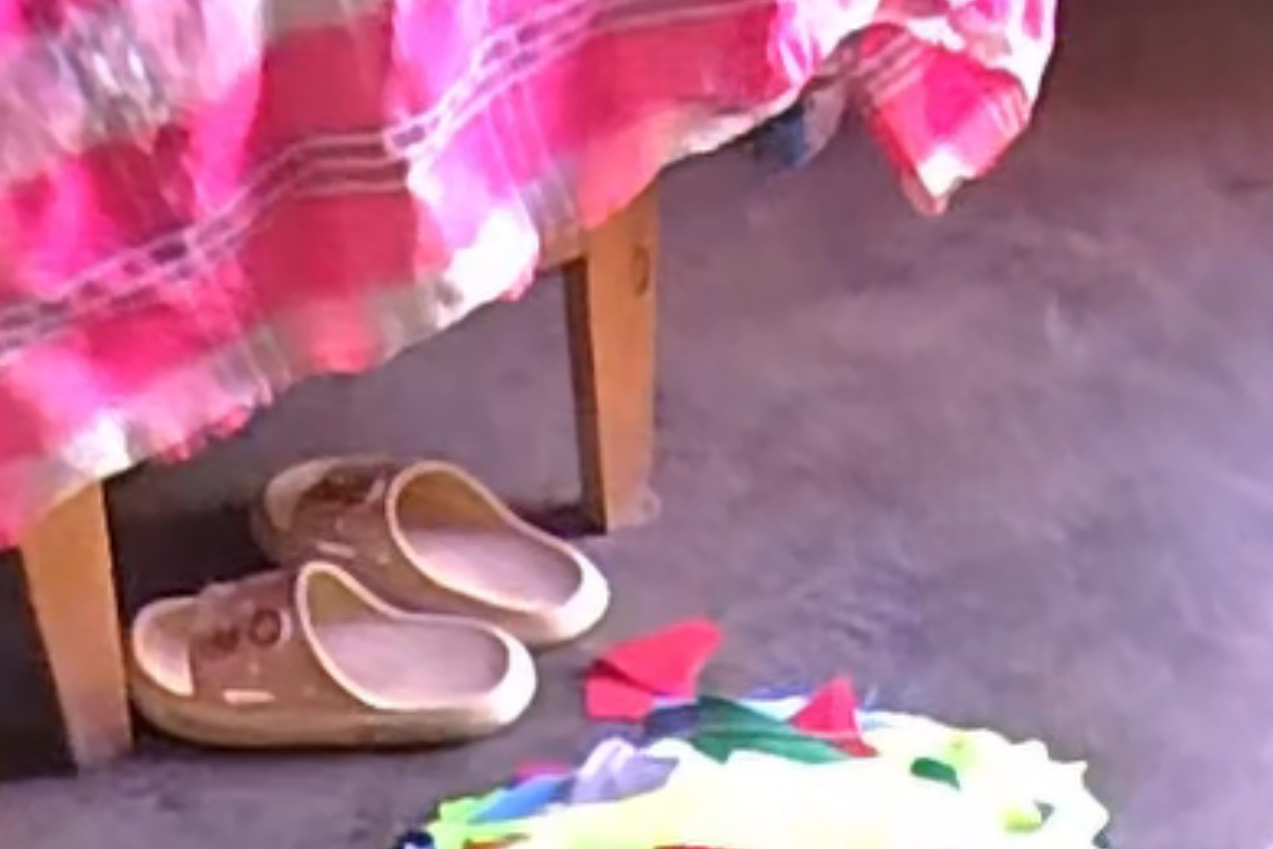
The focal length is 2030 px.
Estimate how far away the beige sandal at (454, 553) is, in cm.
121.4
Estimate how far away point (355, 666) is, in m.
1.106
